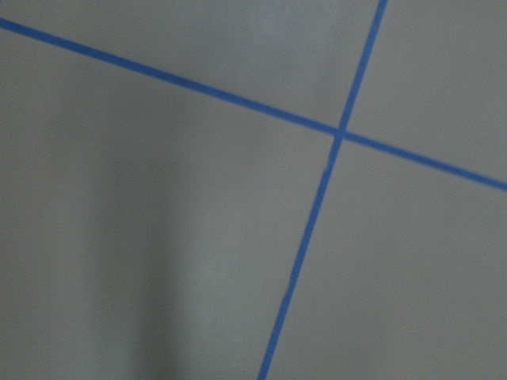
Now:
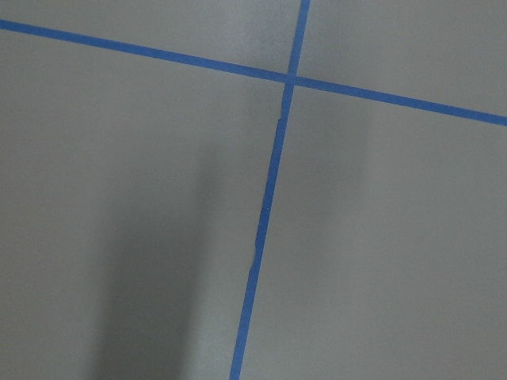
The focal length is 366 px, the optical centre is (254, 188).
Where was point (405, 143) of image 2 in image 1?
[429, 201]
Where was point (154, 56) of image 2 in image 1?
[217, 95]
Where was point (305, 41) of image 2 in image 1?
[357, 96]
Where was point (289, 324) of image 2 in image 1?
[311, 343]
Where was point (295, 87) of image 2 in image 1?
[343, 141]
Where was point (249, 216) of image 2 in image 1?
[289, 252]
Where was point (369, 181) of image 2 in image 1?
[394, 231]
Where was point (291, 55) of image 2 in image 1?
[343, 109]
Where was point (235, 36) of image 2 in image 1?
[295, 83]
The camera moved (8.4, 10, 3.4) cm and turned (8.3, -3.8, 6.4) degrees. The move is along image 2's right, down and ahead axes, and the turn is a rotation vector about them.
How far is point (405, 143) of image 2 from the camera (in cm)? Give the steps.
Same point in image 1: (429, 201)
Lens distortion: small
Corrected for the turn = (429, 201) rotated by (-8.3, 3.8, -6.4) degrees = (466, 234)
Parallax in y = 234 - 143 = 91 px
Pixels from centre = 234 - 188 = 46 px
Depth = (focal length × move down - pixels from centre × move ahead) / parallax = (366 × 10 - 46 × 3.4) / 91 = (3660 - 156.4) / 91 = 3503.6 / 91 = 38.5 cm
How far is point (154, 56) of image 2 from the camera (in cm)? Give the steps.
Same point in image 1: (217, 95)
Lens distortion: small
Corrected for the turn = (217, 95) rotated by (-8.3, 3.8, -6.4) degrees = (235, 153)
Parallax in y = 153 - 56 = 97 px
Pixels from centre = 153 - 188 = -35 px
Depth = (focal length × move down - pixels from centre × move ahead) / parallax = (366 × 10 - (-35) × 3.4) / 97 = (3660 - (-119)) / 97 = 3779 / 97 = 39.0 cm
